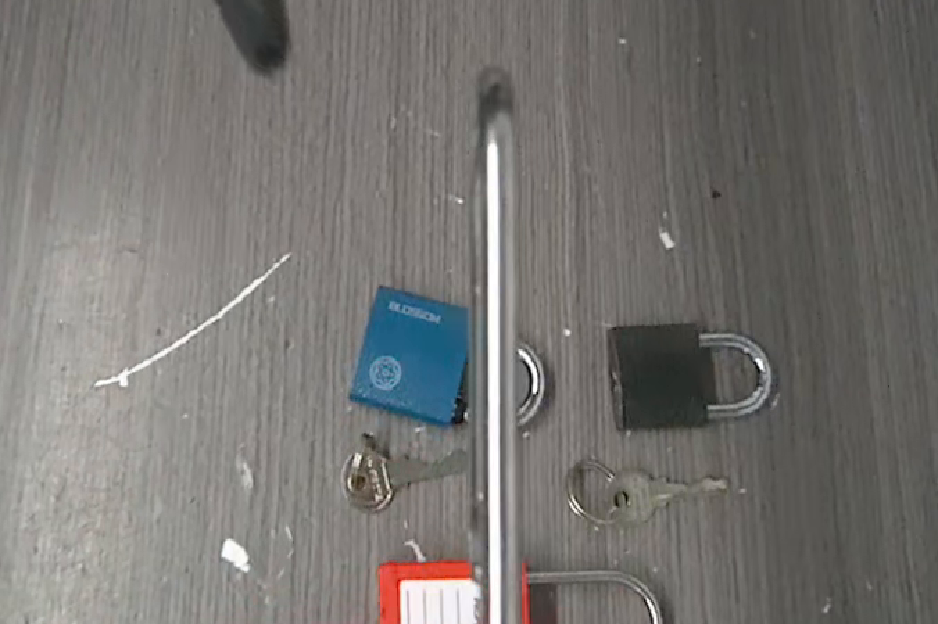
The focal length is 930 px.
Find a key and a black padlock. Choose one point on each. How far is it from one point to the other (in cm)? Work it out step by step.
Key: at (630, 495), depth ≈ 30.3 cm
Black padlock: at (658, 357), depth ≈ 30.8 cm
Difference in the image plane ≈ 4.3 cm
Depth difference = 30.8 − 30.3 = 0.5 cm
Straight-line distance = √(difference in the image plane² + depth difference²) = √(4.3² + 0.5²) = 4.3 cm
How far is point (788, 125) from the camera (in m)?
0.334
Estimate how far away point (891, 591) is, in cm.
29.4
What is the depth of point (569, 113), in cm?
33.9
